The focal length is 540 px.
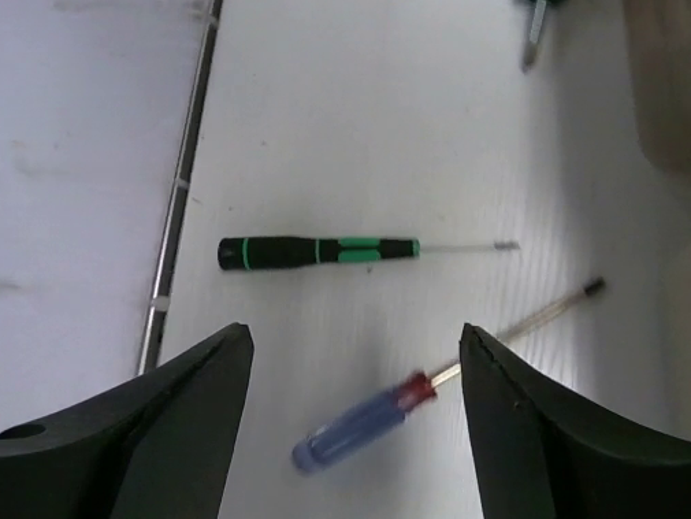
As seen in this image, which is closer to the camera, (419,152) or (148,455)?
(148,455)

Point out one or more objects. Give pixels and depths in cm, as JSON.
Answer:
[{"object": "blue-red-handled screwdriver", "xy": [374, 416], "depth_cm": 24.6}, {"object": "slim dark-handled screwdriver", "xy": [309, 252], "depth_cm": 26.4}, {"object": "metal rail", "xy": [186, 175], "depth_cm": 29.3}]

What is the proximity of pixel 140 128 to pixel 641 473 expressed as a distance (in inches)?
11.78

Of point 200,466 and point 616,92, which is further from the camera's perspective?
point 616,92

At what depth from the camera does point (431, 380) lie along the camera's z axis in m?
0.255

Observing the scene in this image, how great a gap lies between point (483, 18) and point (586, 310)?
0.540 feet

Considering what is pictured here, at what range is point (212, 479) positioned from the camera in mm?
119

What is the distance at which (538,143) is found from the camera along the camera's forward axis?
272 mm

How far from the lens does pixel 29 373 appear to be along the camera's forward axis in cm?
27.9

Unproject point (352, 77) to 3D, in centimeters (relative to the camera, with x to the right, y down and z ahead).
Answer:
(0.4, -9.8, 29.2)

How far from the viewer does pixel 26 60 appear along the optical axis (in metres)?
0.313

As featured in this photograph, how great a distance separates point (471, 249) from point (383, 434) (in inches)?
3.95

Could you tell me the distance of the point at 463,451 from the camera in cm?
24.9

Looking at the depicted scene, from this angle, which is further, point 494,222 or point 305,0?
point 305,0

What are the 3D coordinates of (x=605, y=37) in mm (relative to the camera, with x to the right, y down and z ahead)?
(138, -118, 279)

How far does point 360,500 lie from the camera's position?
0.250m

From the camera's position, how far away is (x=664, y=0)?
231mm

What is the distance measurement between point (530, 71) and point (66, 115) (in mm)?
252
